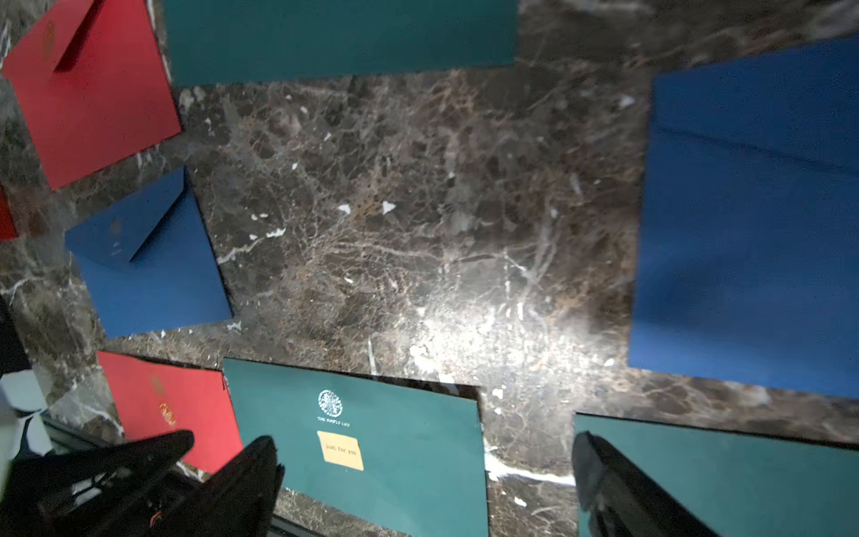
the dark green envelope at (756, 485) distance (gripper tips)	14.7 centimetres
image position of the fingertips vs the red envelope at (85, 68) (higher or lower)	Lower
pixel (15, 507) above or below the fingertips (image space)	Below
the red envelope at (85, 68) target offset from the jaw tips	Left 26.5 centimetres, then up 11.8 centimetres, then forward 21.0 centimetres
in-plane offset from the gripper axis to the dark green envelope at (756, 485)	Right 14.0 centimetres, then down 4.3 centimetres
